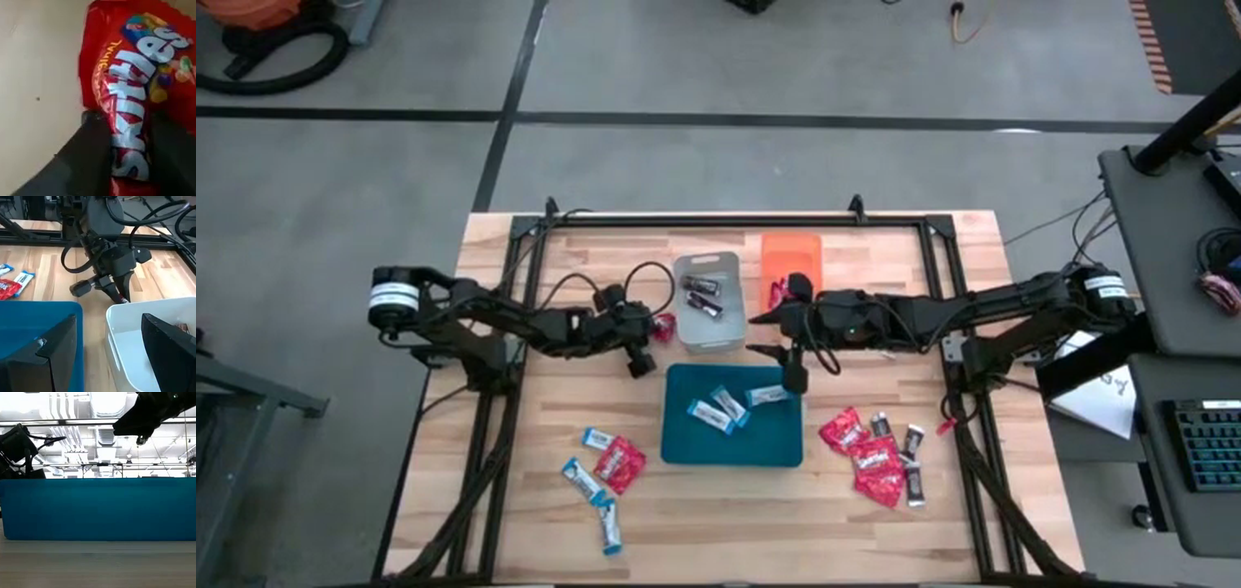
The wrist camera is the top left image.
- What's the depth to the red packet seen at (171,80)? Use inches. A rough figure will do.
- Around 4in.
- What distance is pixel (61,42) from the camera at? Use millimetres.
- Maybe 116mm.
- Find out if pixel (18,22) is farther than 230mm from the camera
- no
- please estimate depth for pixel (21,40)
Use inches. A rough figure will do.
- About 5in.
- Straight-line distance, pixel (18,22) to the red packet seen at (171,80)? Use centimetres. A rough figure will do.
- 6cm or so.
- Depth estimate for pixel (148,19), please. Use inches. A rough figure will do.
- It's 4in away.
